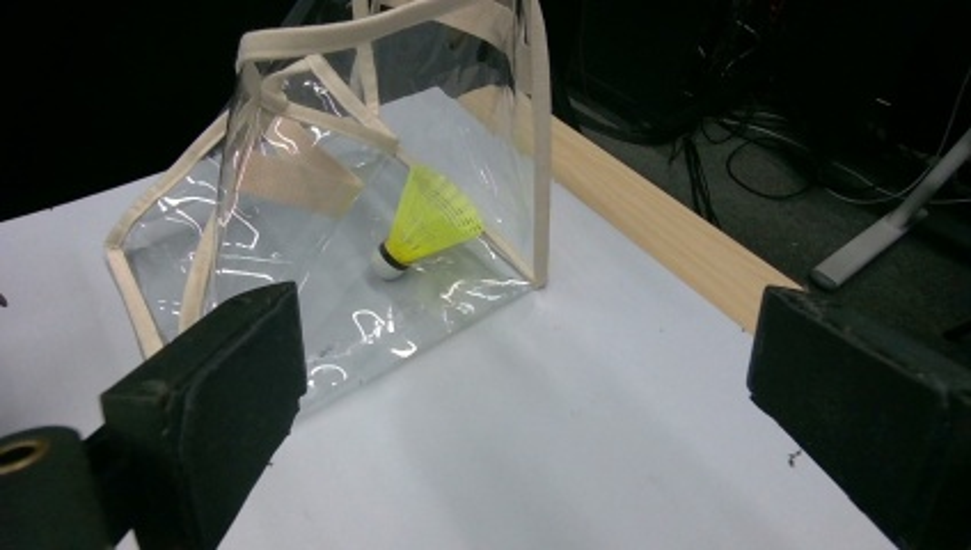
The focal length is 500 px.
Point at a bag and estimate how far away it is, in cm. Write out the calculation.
Pixel: (358, 189)
Edge pixels: (133, 205), (548, 205)
Span in the image = 548 - 133 = 415 px
Actual span: about 29.0 cm
Distance = focal length * actual span / span in the image = 500 * 29.0 / 415 = 34.9 cm
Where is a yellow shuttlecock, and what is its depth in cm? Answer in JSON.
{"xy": [436, 223], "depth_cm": 33.7}
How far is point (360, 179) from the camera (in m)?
0.333
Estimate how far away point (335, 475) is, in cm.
27.4
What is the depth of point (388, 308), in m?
0.349
